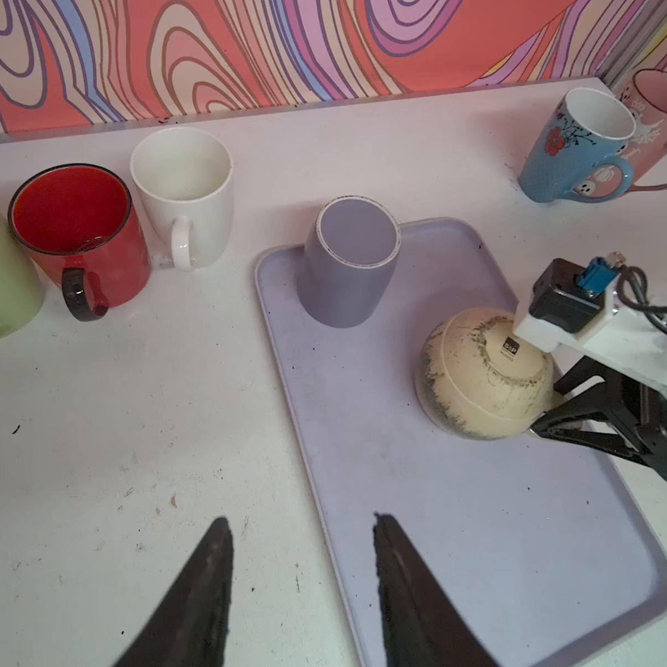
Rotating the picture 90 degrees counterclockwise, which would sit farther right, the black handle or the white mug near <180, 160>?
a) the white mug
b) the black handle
b
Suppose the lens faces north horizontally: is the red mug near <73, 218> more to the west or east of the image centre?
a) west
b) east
a
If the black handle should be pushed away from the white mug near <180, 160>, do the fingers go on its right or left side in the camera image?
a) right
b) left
a
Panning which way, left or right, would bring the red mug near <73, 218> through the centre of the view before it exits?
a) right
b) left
b
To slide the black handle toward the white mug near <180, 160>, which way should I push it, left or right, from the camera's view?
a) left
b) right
b
